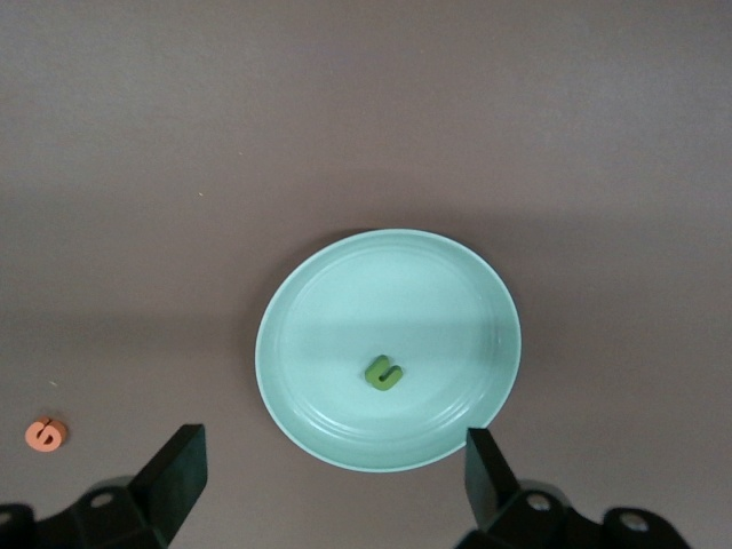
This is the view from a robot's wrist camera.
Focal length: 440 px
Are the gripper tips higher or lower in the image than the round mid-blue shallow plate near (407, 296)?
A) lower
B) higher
A

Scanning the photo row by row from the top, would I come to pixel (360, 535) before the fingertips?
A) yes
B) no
B

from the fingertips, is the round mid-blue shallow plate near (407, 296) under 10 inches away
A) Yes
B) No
A

